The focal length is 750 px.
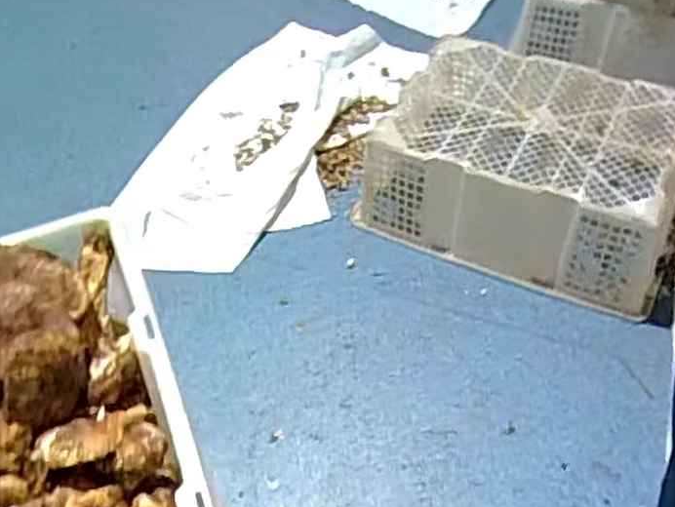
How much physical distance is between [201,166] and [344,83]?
0.34m

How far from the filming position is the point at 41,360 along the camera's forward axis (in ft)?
1.94

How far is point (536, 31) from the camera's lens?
1.36 meters

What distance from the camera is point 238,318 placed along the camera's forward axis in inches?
43.28

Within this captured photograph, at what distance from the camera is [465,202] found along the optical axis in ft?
3.50

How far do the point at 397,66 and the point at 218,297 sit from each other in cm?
63.9

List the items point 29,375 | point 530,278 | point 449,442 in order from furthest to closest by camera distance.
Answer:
point 530,278 > point 449,442 > point 29,375

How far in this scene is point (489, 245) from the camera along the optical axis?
1092 millimetres

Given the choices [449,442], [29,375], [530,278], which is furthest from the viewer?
[530,278]

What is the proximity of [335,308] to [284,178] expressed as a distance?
305 mm

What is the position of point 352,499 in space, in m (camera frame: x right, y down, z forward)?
(0.018, 0.296, 0.897)

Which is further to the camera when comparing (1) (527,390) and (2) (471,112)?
(2) (471,112)

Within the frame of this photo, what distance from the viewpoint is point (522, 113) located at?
43.92 inches

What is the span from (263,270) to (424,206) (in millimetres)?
263

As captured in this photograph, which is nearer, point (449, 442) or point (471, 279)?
point (449, 442)

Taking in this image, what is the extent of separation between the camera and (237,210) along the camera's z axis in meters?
1.27

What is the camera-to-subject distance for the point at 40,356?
0.59 metres

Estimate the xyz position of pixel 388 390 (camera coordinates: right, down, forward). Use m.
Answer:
(0.069, 0.183, 0.995)

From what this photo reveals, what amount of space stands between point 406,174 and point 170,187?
1.369ft

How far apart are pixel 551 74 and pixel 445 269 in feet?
1.13

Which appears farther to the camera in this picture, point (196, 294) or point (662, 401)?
point (196, 294)

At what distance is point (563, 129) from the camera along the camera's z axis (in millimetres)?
1076

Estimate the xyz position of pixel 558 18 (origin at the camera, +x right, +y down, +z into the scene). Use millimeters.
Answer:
(411, -438, 1367)
